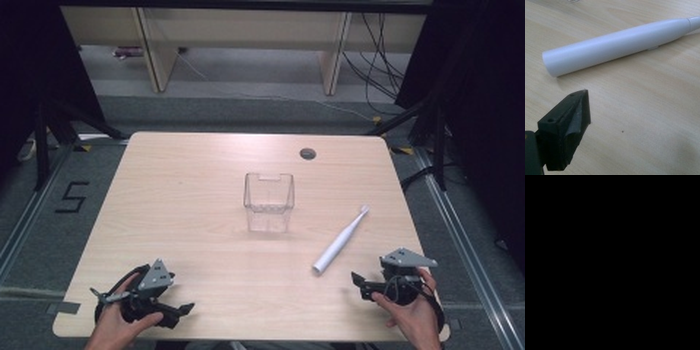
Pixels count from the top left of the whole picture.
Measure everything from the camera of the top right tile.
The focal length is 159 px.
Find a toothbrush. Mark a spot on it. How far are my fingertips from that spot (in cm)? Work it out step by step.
Where the fingertips would meet: at (647, 99), depth ≈ 11.2 cm
Toothbrush: at (626, 44), depth ≈ 15.6 cm
Ahead = object depth − fingertip depth = 15.6 − 11.2 = 4.4 cm
Right of the fingertips ≈ -1.7 cm
Down from the fingertips ≈ -5.1 cm
Total distance = √(ahead² + right² + down²) = √(4.4² + (-1.7)² + (-5.1)²) = 6.9 cm
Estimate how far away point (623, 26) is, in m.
0.190
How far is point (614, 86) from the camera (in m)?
0.151
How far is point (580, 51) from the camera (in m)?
0.150
